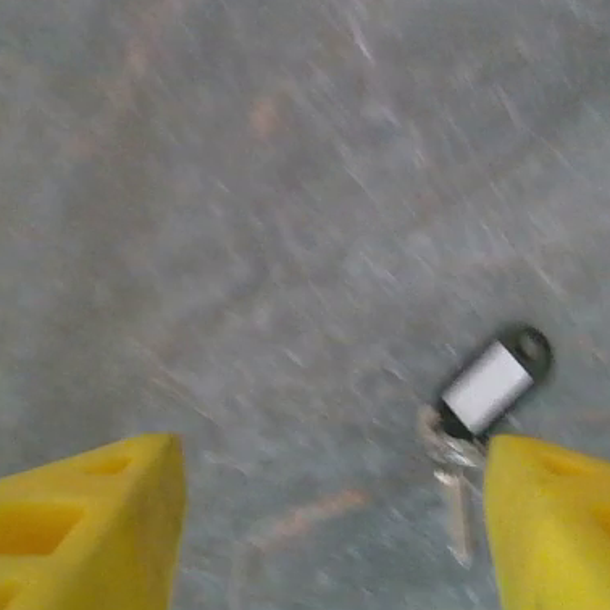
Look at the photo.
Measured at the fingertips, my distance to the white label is 5 inches.
